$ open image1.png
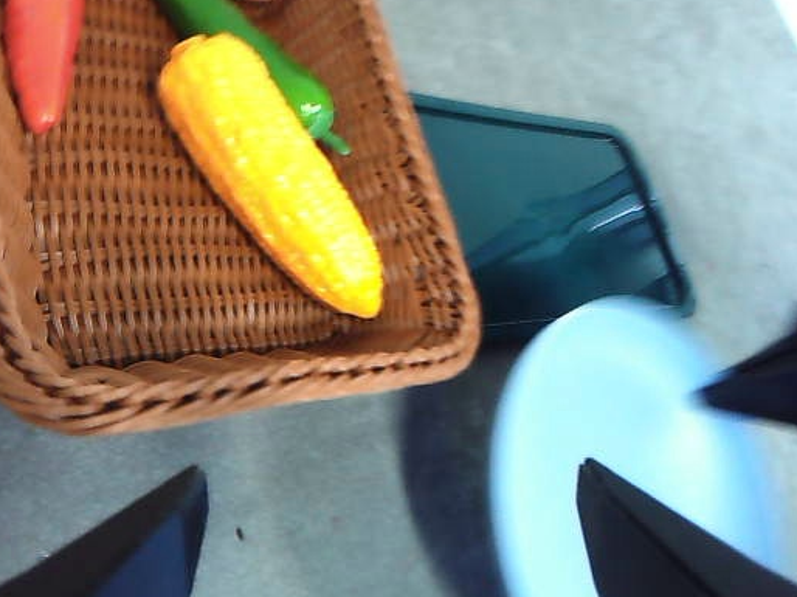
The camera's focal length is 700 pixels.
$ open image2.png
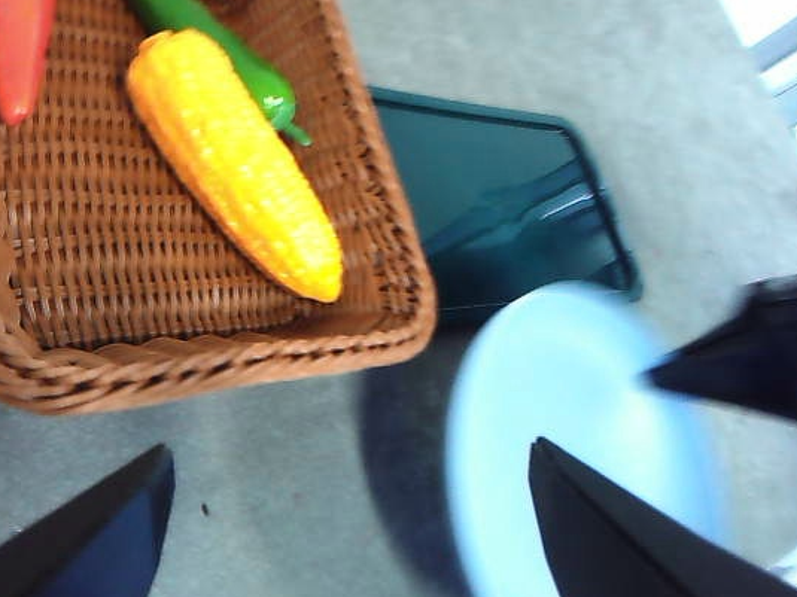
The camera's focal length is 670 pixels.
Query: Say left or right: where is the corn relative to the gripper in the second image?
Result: Left
